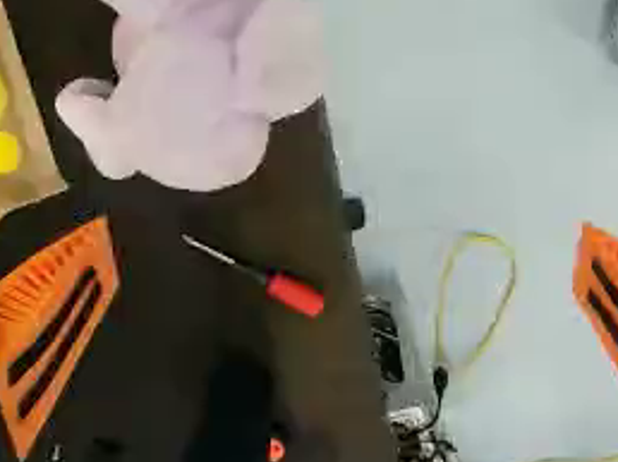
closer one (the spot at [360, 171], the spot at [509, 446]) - The spot at [360, 171].
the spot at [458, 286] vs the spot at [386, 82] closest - The spot at [386, 82].
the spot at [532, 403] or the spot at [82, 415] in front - The spot at [82, 415].
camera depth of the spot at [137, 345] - 0.7 m.
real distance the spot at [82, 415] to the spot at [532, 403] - 1.3 m.
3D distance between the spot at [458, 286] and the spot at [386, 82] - 0.6 m.
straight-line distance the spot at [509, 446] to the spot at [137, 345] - 1.4 m.
